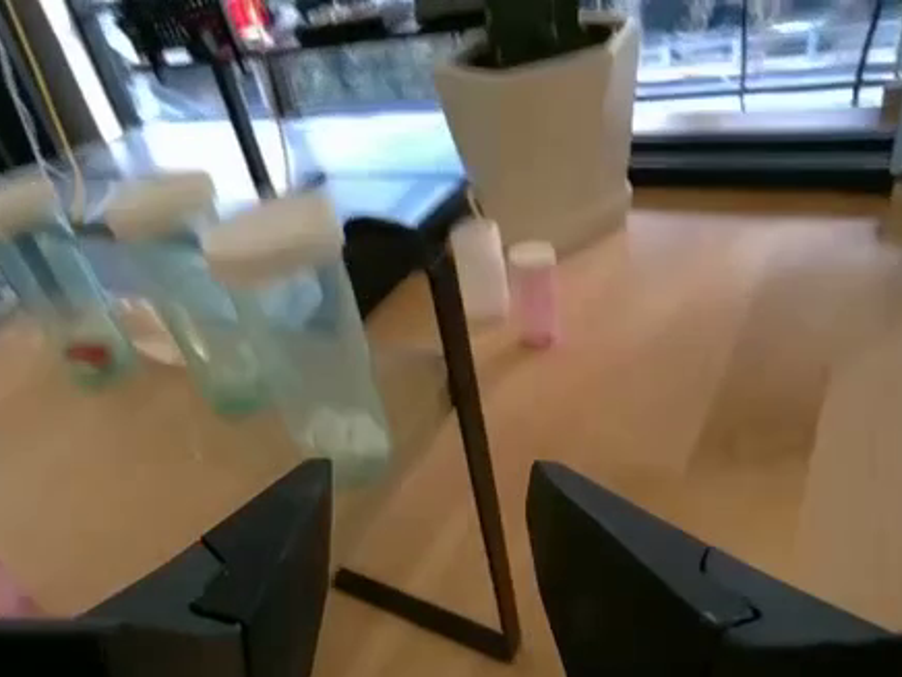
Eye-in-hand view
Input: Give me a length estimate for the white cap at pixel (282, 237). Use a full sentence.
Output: Judging from the image, the white cap at pixel (282, 237) is about 0.026 m long.
